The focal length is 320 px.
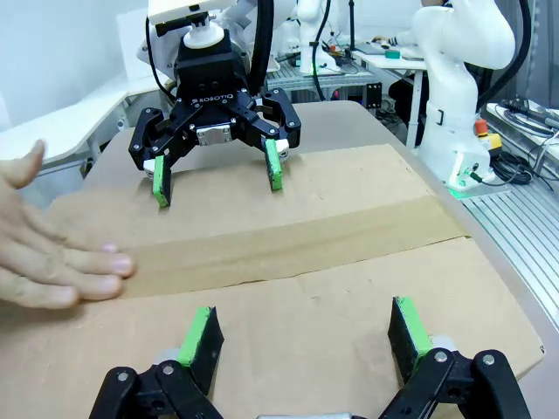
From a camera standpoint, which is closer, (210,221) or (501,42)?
(210,221)

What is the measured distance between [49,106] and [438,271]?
2253 mm

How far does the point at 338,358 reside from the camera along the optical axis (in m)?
0.129

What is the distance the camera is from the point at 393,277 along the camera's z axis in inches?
6.45

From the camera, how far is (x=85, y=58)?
1901 mm

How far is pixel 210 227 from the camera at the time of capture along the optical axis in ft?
0.734

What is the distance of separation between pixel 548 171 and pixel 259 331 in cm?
89.7

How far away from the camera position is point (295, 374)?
0.409ft

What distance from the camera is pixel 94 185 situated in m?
0.492

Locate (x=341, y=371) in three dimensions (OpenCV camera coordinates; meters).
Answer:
(0.027, 0.068, 0.124)

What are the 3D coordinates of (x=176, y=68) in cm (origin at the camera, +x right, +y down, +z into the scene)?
(-9.2, -13.0, 25.2)

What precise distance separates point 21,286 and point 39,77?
208.8cm

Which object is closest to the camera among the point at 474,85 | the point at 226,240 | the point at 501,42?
the point at 226,240

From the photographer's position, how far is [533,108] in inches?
29.82

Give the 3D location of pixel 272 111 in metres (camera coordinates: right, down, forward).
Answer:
(-0.007, -0.098, 0.290)

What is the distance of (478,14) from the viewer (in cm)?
38.1

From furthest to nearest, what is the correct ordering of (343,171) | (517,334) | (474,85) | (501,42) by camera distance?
(474,85), (501,42), (343,171), (517,334)

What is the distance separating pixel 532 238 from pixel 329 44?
1.908 m

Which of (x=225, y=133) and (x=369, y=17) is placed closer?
(x=225, y=133)

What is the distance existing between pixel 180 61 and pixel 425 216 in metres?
0.244

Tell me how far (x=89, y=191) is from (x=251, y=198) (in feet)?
0.551

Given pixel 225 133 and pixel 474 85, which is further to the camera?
pixel 474 85

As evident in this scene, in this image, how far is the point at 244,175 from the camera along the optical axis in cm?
27.6
